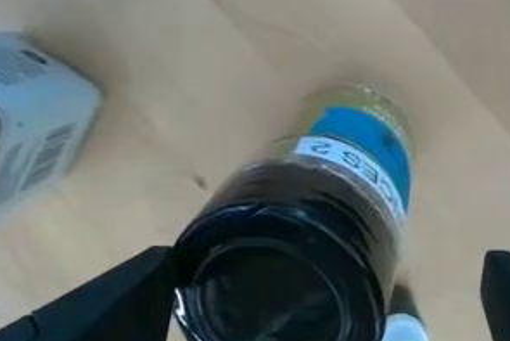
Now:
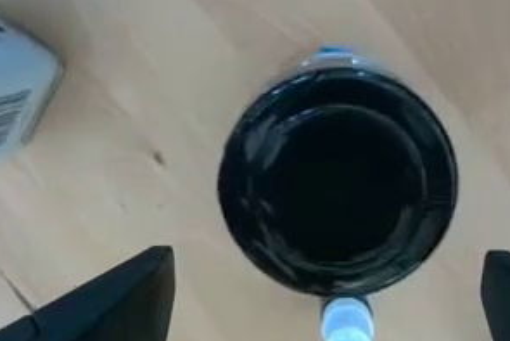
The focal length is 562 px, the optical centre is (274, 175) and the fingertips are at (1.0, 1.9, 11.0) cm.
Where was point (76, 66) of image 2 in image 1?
[115, 93]
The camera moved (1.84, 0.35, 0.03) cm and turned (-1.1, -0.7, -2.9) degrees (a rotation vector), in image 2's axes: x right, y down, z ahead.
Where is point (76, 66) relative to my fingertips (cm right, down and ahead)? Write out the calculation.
In image 1: (115, 93)
Lens distortion: small
Without the rotation = (115, 93) rotated by (1.1, 0.7, 2.9) degrees = (127, 74)
Disparity in x = 127 - 76 = 51 px
Pixels from centre = 127 - 274 = -147 px
Depth = (focal length * move right - pixels from centre * move ahead) / disparity = (562 * 1.84 - (-147) * 0.03) / 51 = (1034.08 - (-4.41)) / 51 = 1038.49 / 51 = 20.4 cm
Right of the camera = (x - centre x) * depth / focal length = (76 - 274) * 20.4 / 562 = -7.2 cm
Down from the camera = (y - centre y) * depth / focal length = (66 - 175) * 20.4 / 562 = -4.0 cm
From the fingertips = (right, down, depth) - fingertips = (-7.2, -4.0, 20.4) - (1.0, 1.9, 11.0) = (-8.2, -5.9, 9.4) cm
Between the fingers? no
